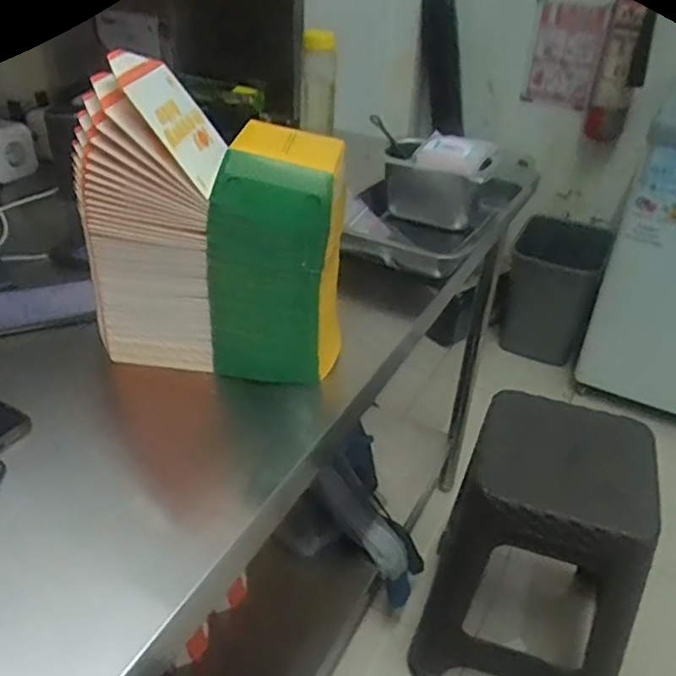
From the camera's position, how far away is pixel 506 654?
1.127 metres

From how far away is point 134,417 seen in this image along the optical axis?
26.89 inches

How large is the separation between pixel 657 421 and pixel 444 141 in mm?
1308

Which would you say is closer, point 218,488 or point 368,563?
point 218,488

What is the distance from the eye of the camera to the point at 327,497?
4.007 ft

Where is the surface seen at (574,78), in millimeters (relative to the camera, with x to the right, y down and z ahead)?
(560, -616, 1540)

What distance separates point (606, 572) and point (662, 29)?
3.223 feet

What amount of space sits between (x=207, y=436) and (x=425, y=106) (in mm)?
1564

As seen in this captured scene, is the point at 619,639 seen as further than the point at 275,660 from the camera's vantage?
No

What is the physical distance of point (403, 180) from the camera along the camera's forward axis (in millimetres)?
878

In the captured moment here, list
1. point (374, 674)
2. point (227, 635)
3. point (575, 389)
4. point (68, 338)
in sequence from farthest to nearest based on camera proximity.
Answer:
point (575, 389) > point (374, 674) > point (227, 635) > point (68, 338)

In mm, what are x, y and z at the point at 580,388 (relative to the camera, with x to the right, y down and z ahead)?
(693, 144, 1857)

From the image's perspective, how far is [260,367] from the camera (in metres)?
0.625

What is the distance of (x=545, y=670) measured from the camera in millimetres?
1098

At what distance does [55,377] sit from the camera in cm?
66.7

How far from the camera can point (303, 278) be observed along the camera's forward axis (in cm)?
56.7

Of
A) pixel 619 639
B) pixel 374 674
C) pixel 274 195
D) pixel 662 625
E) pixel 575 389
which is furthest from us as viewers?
pixel 575 389

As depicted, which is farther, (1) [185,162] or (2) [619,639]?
(2) [619,639]

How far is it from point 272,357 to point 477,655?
828 mm

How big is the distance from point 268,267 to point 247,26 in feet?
2.646

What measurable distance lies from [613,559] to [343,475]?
0.499 meters

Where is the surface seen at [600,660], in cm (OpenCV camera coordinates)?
(41.0, 50.4, 101.5)

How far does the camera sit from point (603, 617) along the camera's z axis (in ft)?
3.195
